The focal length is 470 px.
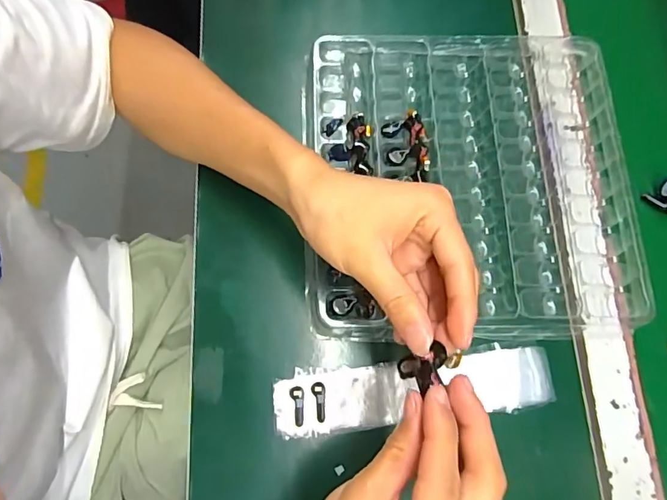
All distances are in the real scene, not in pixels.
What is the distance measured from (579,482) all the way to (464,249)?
0.221 m

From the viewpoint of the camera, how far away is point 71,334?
1.427 feet

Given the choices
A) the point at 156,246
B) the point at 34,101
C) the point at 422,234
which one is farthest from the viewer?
the point at 156,246

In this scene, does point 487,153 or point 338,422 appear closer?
point 338,422

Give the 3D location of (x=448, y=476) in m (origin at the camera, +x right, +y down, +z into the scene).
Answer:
(0.052, 0.103, 0.218)

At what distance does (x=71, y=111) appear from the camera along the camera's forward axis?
1.076ft

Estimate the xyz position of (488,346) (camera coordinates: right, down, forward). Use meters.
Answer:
(0.119, 0.075, 0.370)

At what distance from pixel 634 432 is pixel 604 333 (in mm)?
73

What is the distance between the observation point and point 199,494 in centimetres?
34.2

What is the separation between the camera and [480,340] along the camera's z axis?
14.63 inches

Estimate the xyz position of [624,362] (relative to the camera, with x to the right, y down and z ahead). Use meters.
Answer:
(0.223, 0.087, 0.376)

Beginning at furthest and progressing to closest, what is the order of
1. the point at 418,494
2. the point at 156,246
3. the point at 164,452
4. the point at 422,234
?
the point at 156,246 → the point at 164,452 → the point at 422,234 → the point at 418,494

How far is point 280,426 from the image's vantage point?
337mm

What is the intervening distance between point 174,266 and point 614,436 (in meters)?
0.452

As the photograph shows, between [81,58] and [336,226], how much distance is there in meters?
0.229

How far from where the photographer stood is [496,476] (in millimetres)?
233

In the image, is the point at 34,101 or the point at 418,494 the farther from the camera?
the point at 34,101

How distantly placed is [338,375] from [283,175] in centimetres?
15.8

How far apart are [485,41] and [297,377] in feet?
1.082

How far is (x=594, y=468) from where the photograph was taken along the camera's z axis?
358 mm

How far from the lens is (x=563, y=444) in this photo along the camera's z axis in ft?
1.182

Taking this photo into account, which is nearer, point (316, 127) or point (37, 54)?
point (37, 54)

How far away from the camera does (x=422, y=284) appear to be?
0.993 ft
